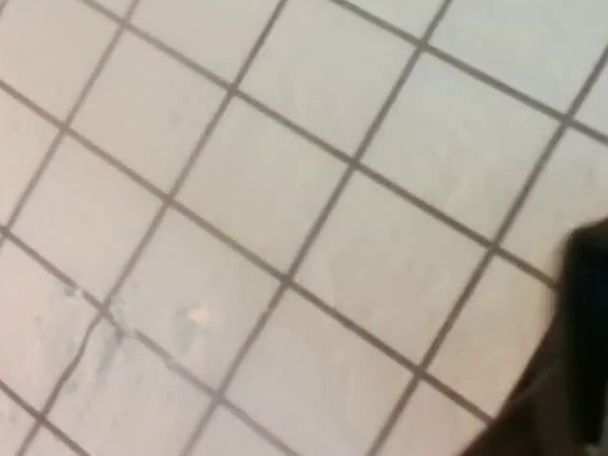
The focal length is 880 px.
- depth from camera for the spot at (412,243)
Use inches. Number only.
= 10.5
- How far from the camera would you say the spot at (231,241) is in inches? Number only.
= 11.5
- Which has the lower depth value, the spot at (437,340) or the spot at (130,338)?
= spot at (437,340)
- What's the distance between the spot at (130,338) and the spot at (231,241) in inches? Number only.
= 1.9
